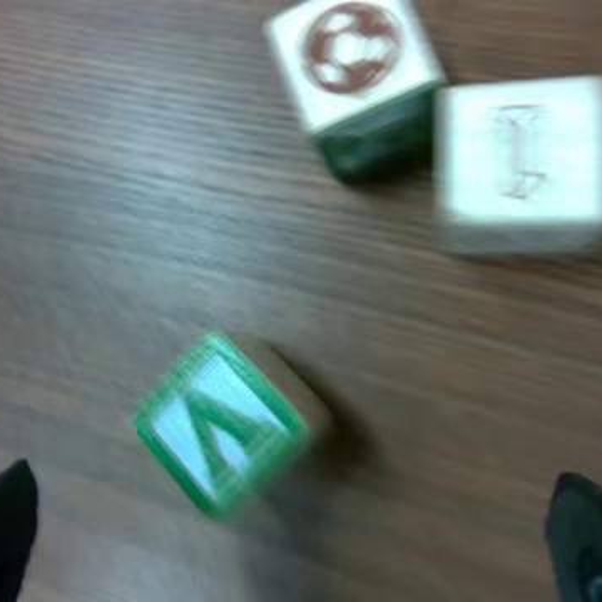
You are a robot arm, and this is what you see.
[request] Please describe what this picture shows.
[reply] The picture shows three toy blocks with printed faces on a brown wood-grain surface, with dark gripper tips visible at the lower edges.
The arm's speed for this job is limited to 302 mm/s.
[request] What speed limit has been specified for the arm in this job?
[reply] The specified speed limit is 302 mm/s.
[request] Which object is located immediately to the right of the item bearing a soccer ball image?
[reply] A block with a pale face and a faint outlined marking is immediately to its right.
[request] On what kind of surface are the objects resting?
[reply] They are resting on a brown surface with a wood-grain pattern.
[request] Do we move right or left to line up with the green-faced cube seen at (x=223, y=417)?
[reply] Left
